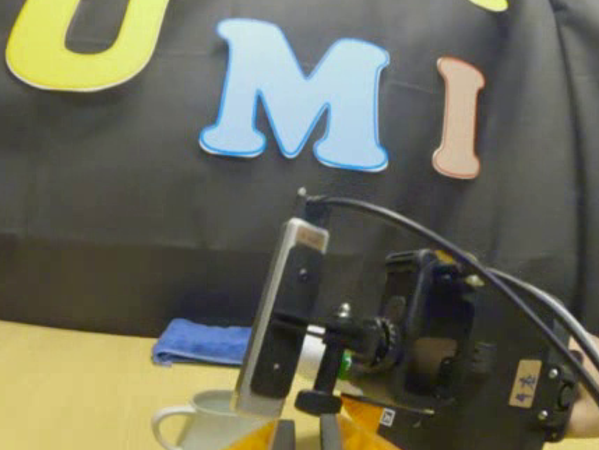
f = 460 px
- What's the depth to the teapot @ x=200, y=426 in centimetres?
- Approximately 32.2 centimeters
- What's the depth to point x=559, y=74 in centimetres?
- Approximately 102.0 centimeters
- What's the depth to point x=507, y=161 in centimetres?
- Approximately 101.7 centimeters
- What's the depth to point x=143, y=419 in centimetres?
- Approximately 42.5 centimeters
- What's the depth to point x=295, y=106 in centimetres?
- Approximately 86.8 centimeters
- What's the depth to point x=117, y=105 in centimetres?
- Approximately 77.6 centimeters
